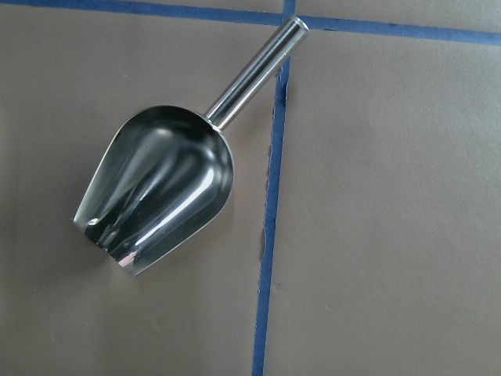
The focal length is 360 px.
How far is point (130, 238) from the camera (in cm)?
29.5
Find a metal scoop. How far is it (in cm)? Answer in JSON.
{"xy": [162, 180], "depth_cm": 28.4}
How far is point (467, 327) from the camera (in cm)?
32.0
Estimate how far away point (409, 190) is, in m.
0.312
